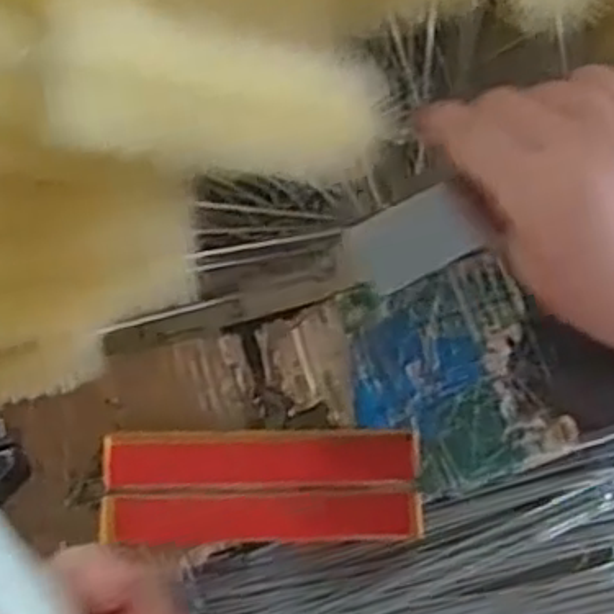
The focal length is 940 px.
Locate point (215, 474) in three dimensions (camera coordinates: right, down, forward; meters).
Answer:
(-0.041, 0.074, 0.426)

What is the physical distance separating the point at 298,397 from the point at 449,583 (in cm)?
11.4

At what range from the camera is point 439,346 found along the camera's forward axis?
45.5 cm

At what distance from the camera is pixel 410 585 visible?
1.497 feet

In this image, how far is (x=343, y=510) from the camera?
0.43 m

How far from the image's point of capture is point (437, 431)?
17.46 inches

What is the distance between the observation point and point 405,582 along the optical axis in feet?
1.50

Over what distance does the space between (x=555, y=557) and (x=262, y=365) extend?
0.17 meters

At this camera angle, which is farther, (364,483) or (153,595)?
(364,483)

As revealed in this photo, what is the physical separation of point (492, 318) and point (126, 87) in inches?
9.61

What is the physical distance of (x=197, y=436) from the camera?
43.4 cm

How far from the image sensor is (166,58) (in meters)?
0.28

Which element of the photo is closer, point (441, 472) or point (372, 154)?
point (372, 154)

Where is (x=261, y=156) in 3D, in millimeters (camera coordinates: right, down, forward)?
(-15, -49, 306)

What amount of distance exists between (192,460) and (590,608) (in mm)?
202

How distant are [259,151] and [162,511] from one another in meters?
0.19

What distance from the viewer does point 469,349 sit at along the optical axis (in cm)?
45.4

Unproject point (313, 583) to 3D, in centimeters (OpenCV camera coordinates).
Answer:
(0.3, 13.0, 45.5)

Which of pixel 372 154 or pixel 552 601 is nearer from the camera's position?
pixel 372 154

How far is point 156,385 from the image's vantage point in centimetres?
44.4

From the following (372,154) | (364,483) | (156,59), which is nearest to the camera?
(156,59)

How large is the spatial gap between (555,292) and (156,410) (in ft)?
0.65

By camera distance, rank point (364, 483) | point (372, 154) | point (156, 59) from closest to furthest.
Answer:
1. point (156, 59)
2. point (372, 154)
3. point (364, 483)
